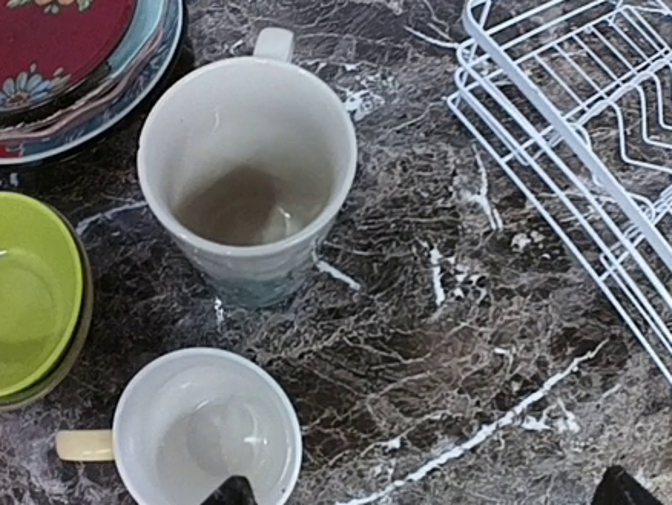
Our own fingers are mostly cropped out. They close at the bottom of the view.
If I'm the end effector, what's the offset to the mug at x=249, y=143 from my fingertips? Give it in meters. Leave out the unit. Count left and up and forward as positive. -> 0.091, 0.017, 0.197
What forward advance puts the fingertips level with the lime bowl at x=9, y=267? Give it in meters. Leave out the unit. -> 0.149
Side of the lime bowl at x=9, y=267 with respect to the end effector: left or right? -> left
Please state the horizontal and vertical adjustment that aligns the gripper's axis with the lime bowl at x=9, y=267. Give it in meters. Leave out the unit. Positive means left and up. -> 0.240, -0.036
